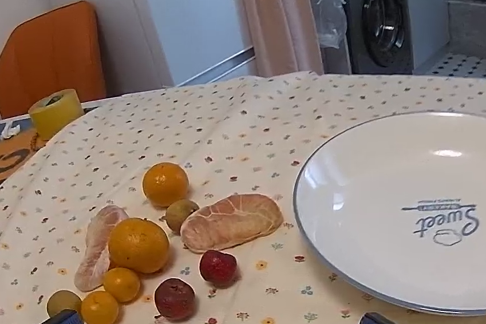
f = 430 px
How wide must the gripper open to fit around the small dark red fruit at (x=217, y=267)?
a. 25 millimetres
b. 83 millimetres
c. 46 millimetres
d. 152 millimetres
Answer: a
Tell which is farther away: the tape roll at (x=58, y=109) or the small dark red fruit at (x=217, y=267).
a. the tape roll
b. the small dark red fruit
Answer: a
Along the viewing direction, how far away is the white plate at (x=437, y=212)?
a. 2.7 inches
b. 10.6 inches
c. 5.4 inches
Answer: b
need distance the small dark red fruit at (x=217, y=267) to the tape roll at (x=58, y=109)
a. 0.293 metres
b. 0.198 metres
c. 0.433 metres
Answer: c
